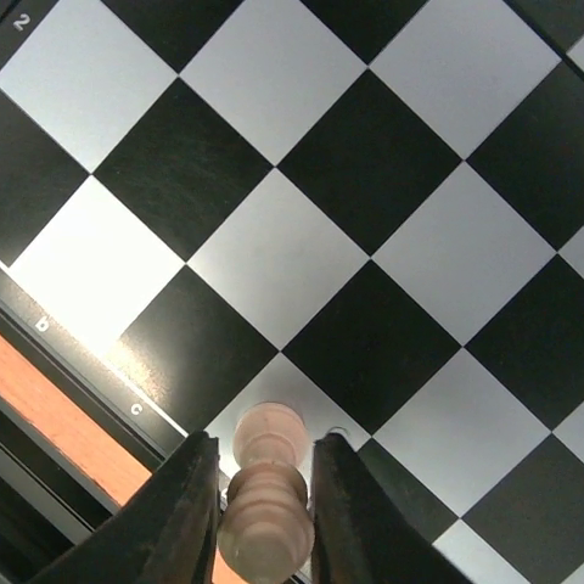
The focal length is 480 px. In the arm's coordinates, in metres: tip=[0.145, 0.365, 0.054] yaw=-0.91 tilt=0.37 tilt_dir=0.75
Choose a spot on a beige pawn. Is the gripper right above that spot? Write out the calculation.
Beige pawn: pixel (265, 532)
Spot straight below the gripper: (270, 460)
Offset right in the image ≈ 0.000 m
Offset up in the image ≈ -0.001 m
Image right, in the arm's axes = (cos(yaw), sin(yaw)) = (cos(-0.91), sin(-0.91)) = (0.614, -0.790)
Image up, in the arm's axes = (-sin(yaw), cos(yaw)) = (0.790, 0.614)
Move = offset right · image right + offset up · image up = 0.000 · (0.614, -0.790) + (-0.001) · (0.790, 0.614) = (-0.001, -0.001) m
New position = tip + move = (0.145, 0.365) + (-0.001, -0.001) = (0.144, 0.364) m
Distance to move = √((-0.001)² + (-0.001)²) = 0.001 m
Lined up (within 0.02 m)? 0.001 < 0.02, so yes
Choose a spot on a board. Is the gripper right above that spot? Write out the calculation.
Board: pixel (368, 215)
Spot straight below the gripper: (270, 460)
Offset right in the image ≈ 0.021 m
Offset up in the image ≈ 0.050 m
Image right, in the arm's axes = (cos(yaw), sin(yaw)) = (cos(-0.91), sin(-0.91)) = (0.614, -0.790)
Image up, in the arm's axes = (-sin(yaw), cos(yaw)) = (0.790, 0.614)
Move = offset right · image right + offset up · image up = 0.021 · (0.614, -0.790) + 0.050 · (0.790, 0.614) = (0.052, 0.014) m
New position = tip + move = (0.145, 0.365) + (0.052, 0.014) = (0.197, 0.379) m
Distance to move = √(0.052² + 0.014²) = 0.054 m
Lined up (within 0.02 m)? 0.054 ≥ 0.02, so no
